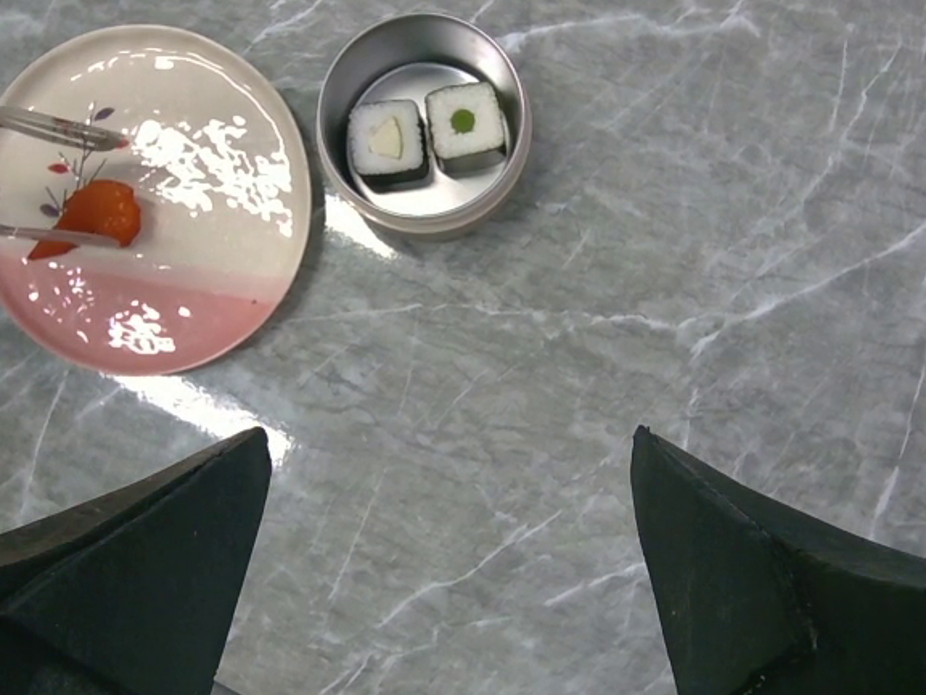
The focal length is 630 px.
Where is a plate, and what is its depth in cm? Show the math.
Position in the image: (216, 168)
Endpoints: (139, 26), (139, 374)
Size in pixels = 374 - 26 = 348 px
Real size ~ 20.8 cm
Distance from the camera = focal length * real size / size in pixels = 630 * 20.8 / 348 = 37.7 cm
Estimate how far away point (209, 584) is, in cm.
11.7
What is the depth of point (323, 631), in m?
0.39
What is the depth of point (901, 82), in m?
0.38
